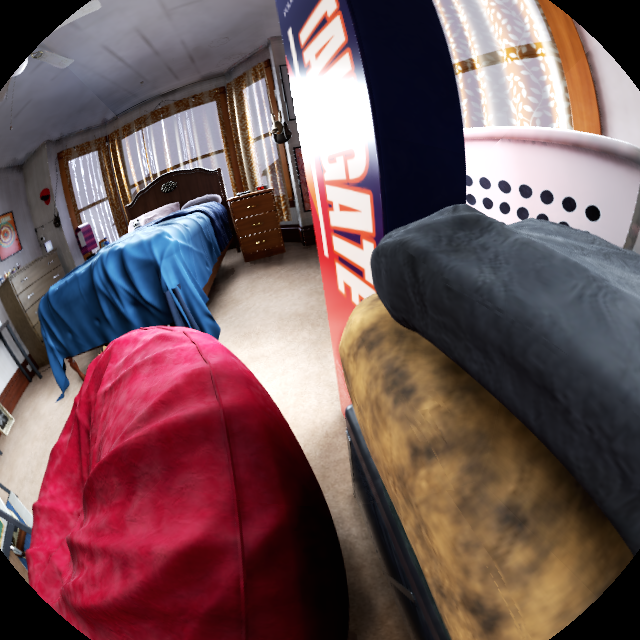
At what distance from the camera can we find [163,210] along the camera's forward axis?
7.541 ft

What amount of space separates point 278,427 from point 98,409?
54.2 centimetres

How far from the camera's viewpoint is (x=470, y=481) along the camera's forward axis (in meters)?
0.067

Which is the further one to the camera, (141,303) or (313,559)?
(141,303)

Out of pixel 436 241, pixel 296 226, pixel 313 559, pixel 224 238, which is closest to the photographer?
pixel 436 241

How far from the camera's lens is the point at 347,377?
0.186 meters

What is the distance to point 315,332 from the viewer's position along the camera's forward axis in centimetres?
129.5

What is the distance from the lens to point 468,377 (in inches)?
3.87

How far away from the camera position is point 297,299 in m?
1.635

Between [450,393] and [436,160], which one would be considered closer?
[450,393]

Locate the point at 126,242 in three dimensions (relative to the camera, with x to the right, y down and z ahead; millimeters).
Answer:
(-1124, -450, 1003)

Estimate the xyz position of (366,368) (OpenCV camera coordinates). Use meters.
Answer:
(0.031, 0.032, 0.152)

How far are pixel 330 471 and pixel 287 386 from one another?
43.2cm

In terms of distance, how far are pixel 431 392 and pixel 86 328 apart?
68.82 inches

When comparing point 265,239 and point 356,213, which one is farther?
point 265,239

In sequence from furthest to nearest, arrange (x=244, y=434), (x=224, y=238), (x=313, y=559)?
(x=224, y=238), (x=244, y=434), (x=313, y=559)

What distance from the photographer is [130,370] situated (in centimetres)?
41.9

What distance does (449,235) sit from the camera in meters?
0.094

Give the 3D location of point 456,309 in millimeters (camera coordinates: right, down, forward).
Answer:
(48, -4, 74)

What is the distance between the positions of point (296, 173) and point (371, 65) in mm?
2503

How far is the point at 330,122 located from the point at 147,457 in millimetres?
530

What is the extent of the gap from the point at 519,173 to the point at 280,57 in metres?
2.912

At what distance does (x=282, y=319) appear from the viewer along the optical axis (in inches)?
57.13
